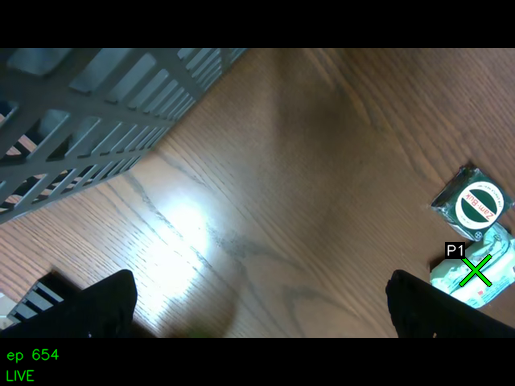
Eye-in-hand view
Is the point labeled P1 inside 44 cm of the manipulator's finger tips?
yes

